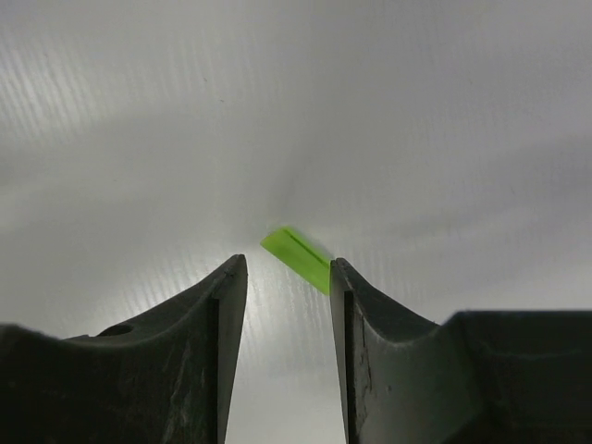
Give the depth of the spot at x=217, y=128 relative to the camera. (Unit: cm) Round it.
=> ~16 centimetres
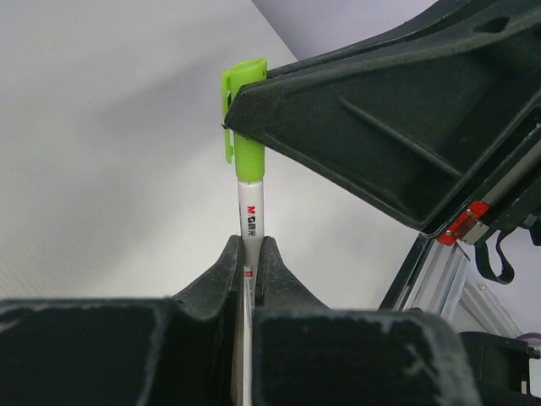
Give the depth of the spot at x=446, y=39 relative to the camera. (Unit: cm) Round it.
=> ~10 centimetres
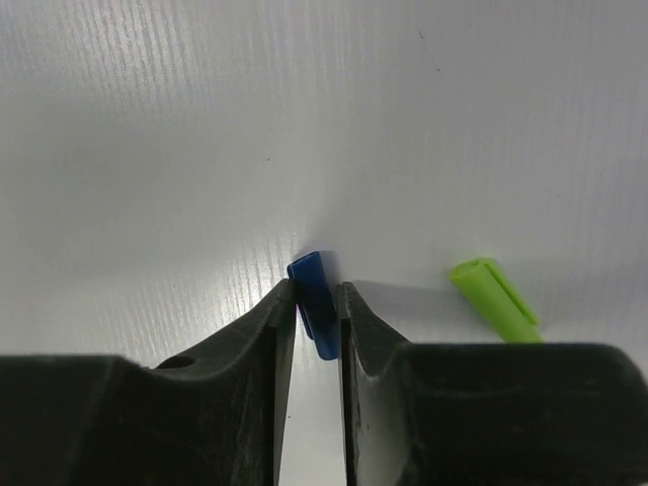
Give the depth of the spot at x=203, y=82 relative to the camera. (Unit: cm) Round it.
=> ~14 centimetres
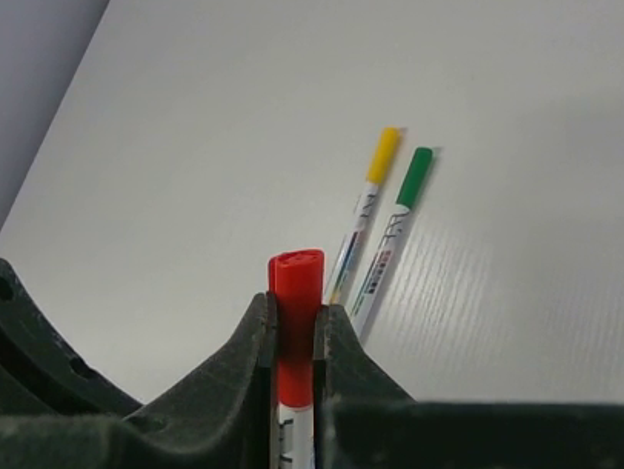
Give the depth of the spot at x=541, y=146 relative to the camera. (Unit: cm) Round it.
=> ~35 centimetres
